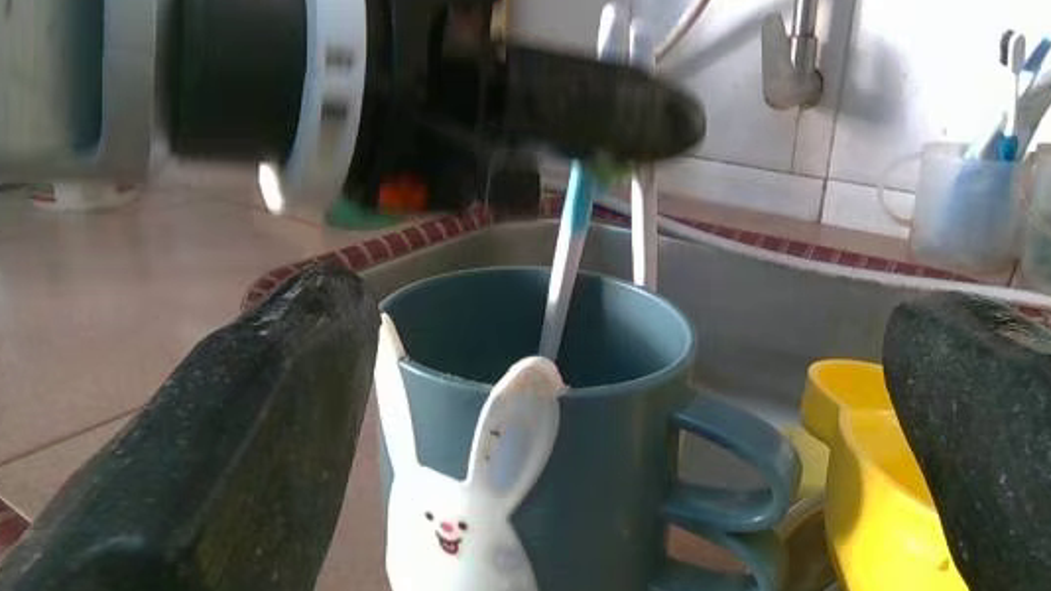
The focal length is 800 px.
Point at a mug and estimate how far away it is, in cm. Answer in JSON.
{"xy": [536, 495], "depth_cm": 17.5}
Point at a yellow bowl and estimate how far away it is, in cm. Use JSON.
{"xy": [904, 584], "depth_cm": 17.3}
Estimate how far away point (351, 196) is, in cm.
19.0
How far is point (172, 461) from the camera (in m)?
0.059
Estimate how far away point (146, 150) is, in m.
0.152
